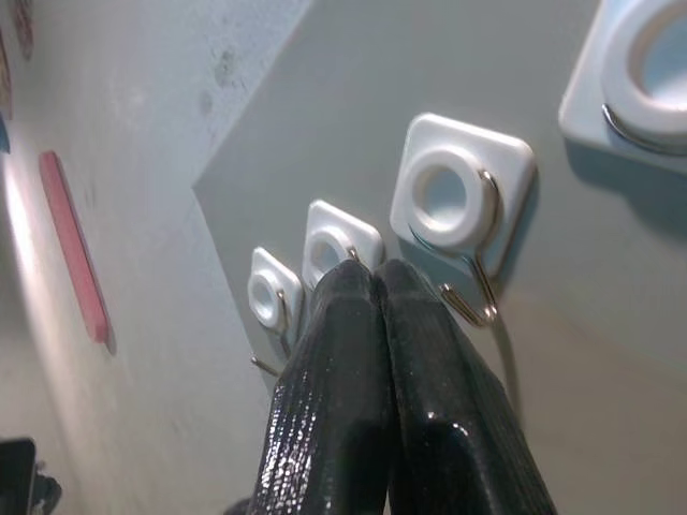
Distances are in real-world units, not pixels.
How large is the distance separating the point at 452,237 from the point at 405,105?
43mm

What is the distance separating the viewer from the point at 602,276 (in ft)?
0.325

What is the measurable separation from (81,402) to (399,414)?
3.161 ft

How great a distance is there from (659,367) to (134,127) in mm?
360

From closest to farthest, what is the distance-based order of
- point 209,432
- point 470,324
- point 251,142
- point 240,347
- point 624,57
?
point 624,57, point 470,324, point 251,142, point 240,347, point 209,432

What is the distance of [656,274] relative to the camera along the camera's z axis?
91 mm

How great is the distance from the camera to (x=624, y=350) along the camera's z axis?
0.325 feet

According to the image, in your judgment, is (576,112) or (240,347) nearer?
(576,112)

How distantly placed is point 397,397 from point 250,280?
0.171 meters

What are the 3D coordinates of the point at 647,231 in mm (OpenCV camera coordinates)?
(63, -5, 91)

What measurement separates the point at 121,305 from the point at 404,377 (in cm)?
51.4

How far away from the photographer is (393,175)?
141mm

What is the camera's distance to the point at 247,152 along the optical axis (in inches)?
8.44

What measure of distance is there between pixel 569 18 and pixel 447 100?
34mm

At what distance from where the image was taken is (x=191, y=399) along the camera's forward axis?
37.9 centimetres

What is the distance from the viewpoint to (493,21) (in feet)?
0.349

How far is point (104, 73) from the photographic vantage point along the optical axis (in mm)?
366

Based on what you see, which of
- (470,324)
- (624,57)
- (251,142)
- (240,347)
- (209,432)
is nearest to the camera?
(624,57)

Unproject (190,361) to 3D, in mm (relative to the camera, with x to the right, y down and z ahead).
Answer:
(-127, 89, 358)

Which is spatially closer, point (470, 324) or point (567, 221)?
point (567, 221)

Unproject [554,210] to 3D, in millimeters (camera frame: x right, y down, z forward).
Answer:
(51, -10, 105)

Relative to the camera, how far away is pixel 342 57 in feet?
0.486

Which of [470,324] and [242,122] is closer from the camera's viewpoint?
[470,324]
